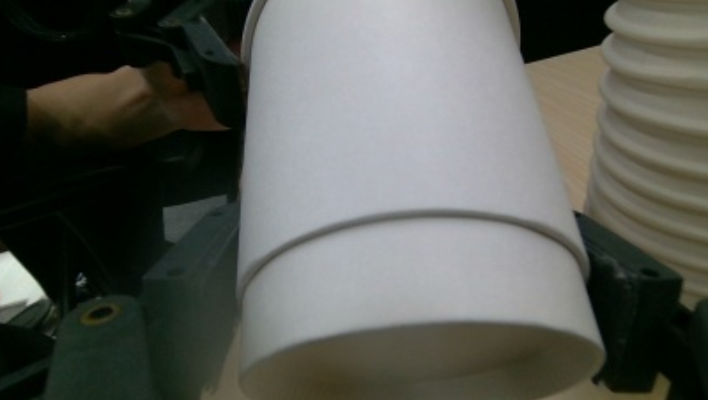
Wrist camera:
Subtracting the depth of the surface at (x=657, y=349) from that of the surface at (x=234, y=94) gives two inches.
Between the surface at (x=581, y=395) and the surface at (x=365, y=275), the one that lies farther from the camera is the surface at (x=581, y=395).
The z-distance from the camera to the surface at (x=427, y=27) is three inches.
